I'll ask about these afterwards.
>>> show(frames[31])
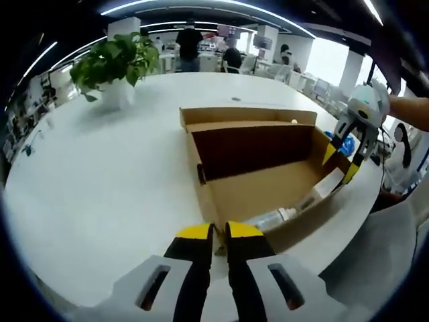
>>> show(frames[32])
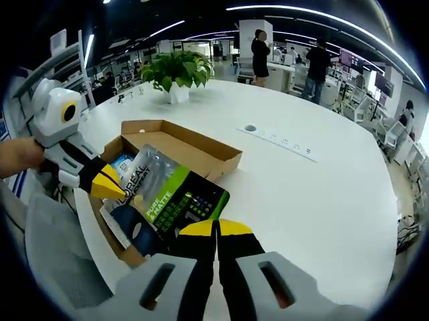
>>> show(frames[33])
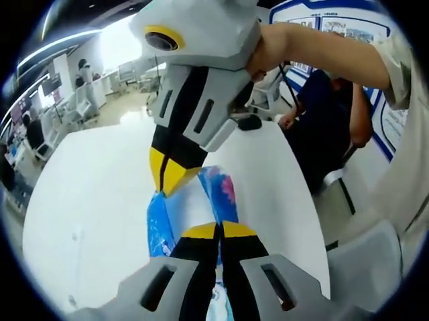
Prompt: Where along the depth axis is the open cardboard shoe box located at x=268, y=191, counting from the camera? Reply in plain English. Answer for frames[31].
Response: Depth: 24.0 centimetres.

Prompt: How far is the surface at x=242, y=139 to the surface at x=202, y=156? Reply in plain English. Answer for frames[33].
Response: Roughly 33.3 centimetres.

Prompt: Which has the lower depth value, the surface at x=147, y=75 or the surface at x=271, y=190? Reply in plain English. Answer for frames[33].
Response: the surface at x=271, y=190

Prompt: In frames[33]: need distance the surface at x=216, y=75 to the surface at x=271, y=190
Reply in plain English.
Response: I get 28.0 centimetres.

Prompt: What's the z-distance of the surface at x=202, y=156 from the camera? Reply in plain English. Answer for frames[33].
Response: Its depth is about 10.8 centimetres.

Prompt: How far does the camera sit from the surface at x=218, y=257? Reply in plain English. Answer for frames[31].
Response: The depth is 15.8 centimetres.

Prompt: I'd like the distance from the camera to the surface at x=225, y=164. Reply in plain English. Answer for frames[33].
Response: Its depth is about 35.2 centimetres.

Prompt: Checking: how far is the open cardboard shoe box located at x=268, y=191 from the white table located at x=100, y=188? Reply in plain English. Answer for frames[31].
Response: Around 32.1 centimetres, point to point.

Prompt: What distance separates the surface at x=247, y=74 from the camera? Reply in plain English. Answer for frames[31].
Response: Its depth is about 254.0 centimetres.

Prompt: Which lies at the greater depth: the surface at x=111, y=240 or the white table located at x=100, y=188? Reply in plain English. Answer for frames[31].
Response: The farther one is the white table located at x=100, y=188.

